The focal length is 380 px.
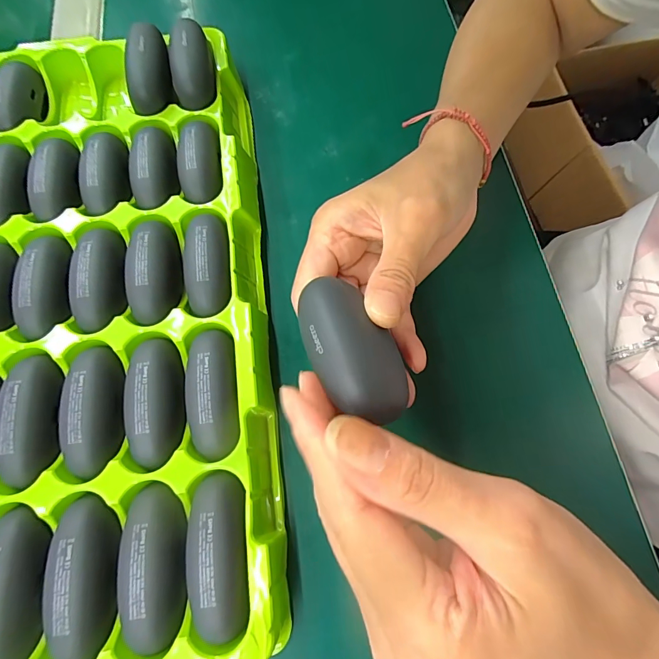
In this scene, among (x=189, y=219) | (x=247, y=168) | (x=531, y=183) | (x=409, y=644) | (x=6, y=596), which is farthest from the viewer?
(x=531, y=183)

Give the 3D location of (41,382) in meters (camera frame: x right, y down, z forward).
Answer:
(-0.148, 0.027, 0.197)

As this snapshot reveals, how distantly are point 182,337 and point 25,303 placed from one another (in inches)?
3.38

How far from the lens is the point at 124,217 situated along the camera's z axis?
0.230 meters

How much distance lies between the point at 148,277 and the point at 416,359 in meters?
0.149

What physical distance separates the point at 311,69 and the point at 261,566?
0.357 metres

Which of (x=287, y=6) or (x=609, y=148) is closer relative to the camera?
(x=287, y=6)

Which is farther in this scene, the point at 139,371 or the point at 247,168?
the point at 247,168

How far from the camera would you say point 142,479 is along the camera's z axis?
182mm

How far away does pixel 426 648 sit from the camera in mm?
98

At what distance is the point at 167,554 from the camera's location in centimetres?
16.9

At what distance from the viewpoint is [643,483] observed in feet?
0.975

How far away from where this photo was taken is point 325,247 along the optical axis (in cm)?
18.9

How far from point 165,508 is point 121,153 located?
22.3cm

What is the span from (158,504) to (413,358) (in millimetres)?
138

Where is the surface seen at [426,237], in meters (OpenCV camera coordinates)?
(0.043, -0.041, 0.171)

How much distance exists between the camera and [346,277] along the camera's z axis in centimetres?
20.5

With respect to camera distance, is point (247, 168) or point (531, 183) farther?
point (531, 183)

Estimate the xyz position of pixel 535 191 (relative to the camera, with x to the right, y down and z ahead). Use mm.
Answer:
(431, -289, 805)

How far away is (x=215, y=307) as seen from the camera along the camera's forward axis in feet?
0.693

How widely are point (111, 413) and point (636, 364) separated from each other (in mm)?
330

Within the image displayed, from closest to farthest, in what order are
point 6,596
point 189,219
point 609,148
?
point 6,596 < point 189,219 < point 609,148

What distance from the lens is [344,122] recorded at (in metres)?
0.301
